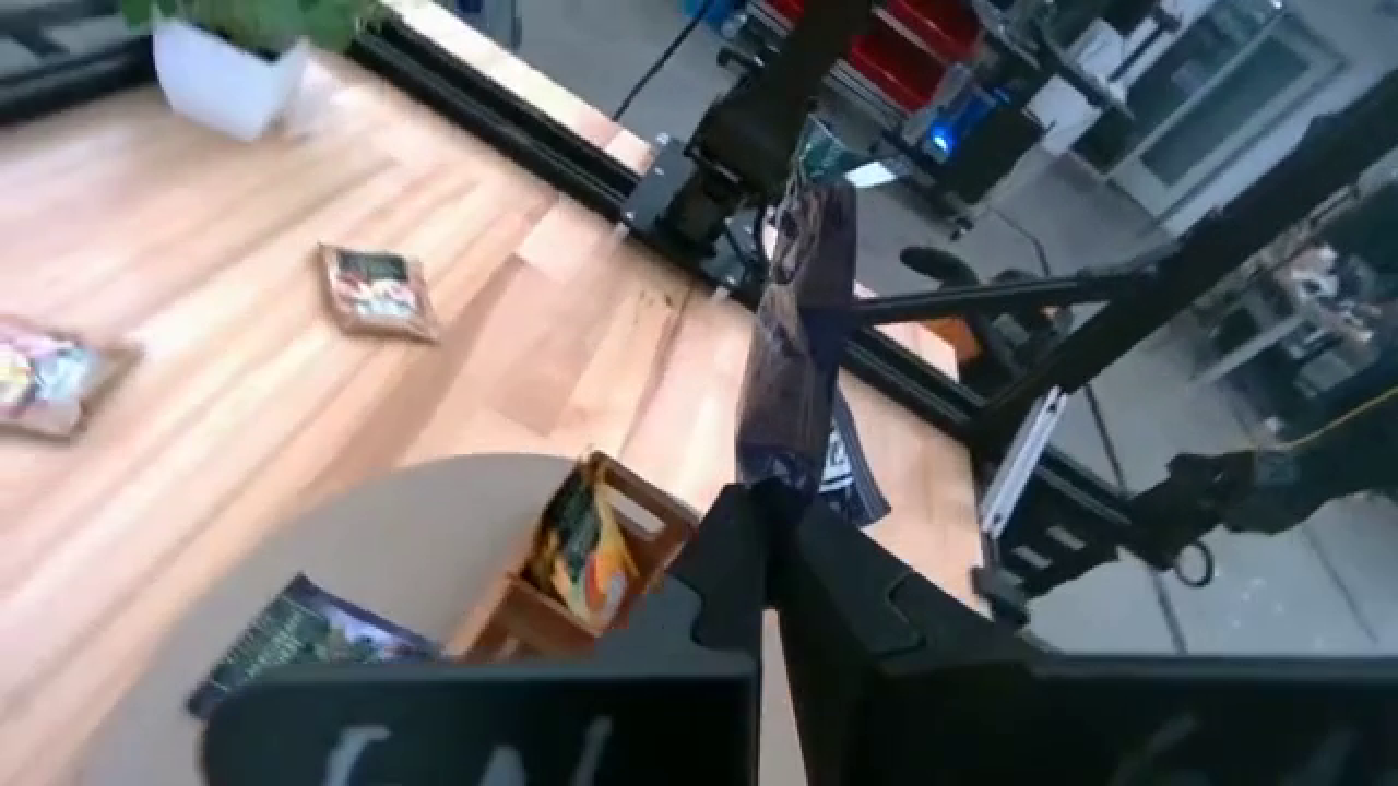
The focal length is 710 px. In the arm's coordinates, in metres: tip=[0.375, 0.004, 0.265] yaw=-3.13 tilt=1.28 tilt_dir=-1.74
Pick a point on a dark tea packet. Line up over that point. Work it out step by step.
Dark tea packet: at (798, 328)
Where the gripper would land: (770, 522)
Offset right in the picture ≈ -0.012 m, after correcting for the viewing angle (in raw pixels, the point is right of the landing spot)
Offset up in the picture ≈ 0.012 m
Picture right, in the arm's axes = (cos(yaw), sin(yaw)) = (cos(-3.13), sin(-3.13)) = (-1.000, -0.012)
Picture up, in the arm's axes = (-sin(yaw), cos(yaw)) = (0.012, -1.000)
Move = offset right × picture right + offset up × picture up = -0.012 × (-1.000, -0.012) + 0.012 × (0.012, -1.000) = (0.012, -0.012) m
Goal = tip + move = (0.375, 0.004) + (0.012, -0.012) = (0.387, -0.008) m
Distance to move = √(0.012² + (-0.012)²) = 0.017 m
Lined up to begin with (within 0.02 m)? 0.017 < 0.02, so yes
